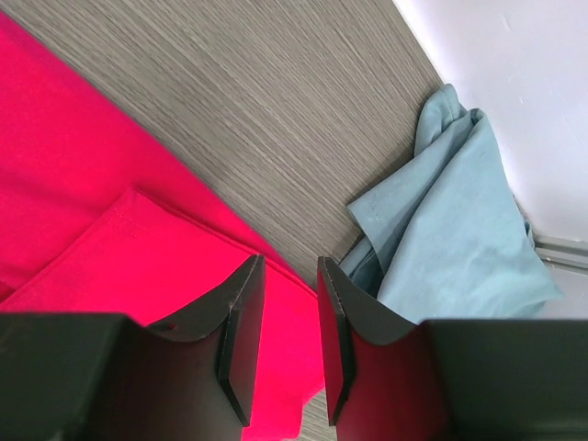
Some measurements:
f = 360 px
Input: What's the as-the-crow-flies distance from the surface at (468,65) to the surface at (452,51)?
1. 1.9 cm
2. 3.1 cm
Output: 1.
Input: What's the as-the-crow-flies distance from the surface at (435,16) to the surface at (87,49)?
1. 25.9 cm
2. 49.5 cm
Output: 1.
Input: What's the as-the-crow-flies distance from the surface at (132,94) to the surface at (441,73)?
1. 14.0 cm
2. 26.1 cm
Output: 2.
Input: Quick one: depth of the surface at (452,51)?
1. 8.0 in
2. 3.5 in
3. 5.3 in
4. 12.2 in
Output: 4.
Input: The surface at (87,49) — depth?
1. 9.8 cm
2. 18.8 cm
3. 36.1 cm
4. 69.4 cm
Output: 2.
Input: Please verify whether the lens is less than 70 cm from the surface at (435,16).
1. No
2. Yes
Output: 2.
